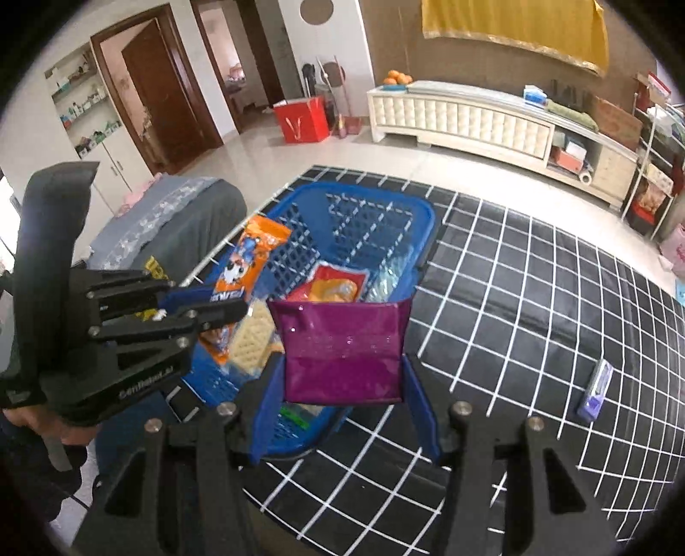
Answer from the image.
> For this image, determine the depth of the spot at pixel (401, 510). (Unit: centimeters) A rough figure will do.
approx. 19 cm
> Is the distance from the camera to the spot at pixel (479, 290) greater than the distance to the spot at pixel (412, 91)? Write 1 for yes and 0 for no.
0
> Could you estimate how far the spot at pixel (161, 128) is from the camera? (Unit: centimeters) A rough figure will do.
approx. 227 cm
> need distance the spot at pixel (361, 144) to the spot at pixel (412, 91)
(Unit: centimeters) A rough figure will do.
approx. 55 cm
